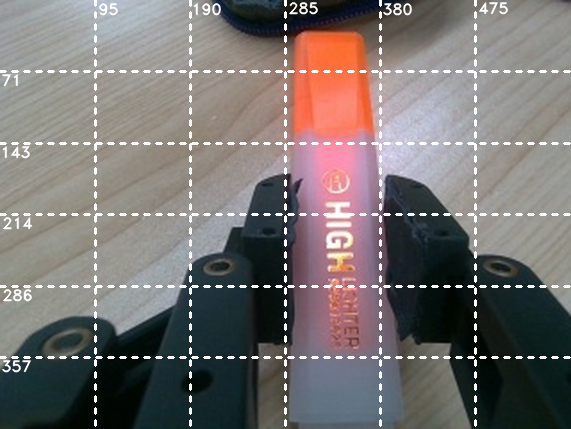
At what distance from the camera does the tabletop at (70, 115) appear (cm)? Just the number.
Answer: 13.3
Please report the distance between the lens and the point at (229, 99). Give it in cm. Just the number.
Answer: 13.3
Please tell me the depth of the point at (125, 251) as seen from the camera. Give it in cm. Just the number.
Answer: 11.4
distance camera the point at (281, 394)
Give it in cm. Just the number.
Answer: 9.1
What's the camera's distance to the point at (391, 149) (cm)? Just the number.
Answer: 12.3
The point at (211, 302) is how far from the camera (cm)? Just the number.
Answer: 6.6
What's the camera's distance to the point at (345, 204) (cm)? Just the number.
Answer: 9.5
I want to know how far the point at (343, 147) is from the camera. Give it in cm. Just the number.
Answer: 10.0
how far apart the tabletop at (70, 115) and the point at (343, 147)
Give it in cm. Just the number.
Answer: 9.3
